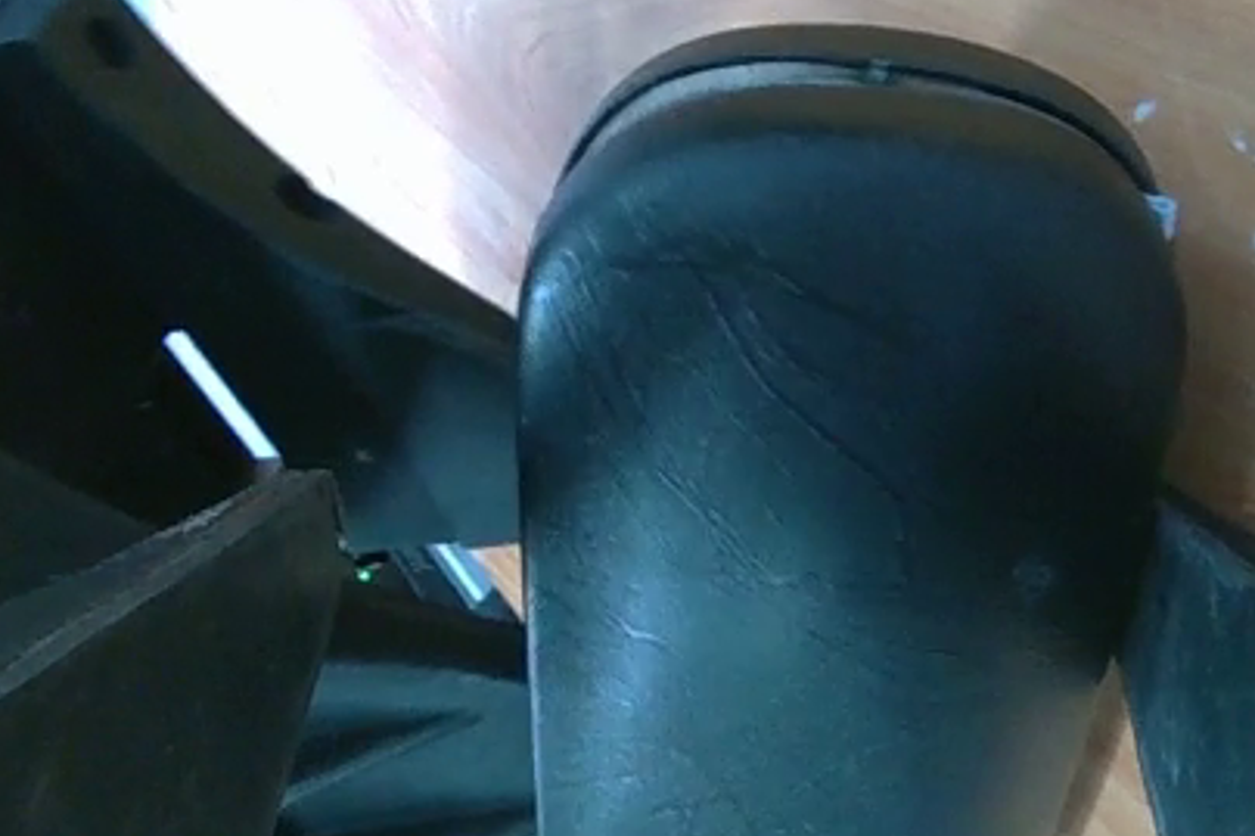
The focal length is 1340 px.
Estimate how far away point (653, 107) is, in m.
0.117
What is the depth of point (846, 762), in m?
0.136
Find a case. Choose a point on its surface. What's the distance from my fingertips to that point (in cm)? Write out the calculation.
Where the fingertips would meet: at (716, 504), depth ≈ 14.9 cm
Case: at (834, 554), depth ≈ 12.4 cm
Forward = object depth − fingertip depth = 12.4 − 14.9 = -2.5 cm
Right of the fingertips ≈ 1.2 cm
Down from the fingertips ≈ 0.1 cm
Distance = √(forward² + right² + down²) = √((-2.5)² + 1.2² + 0.1²) = 2.8 cm
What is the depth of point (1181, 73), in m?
0.128
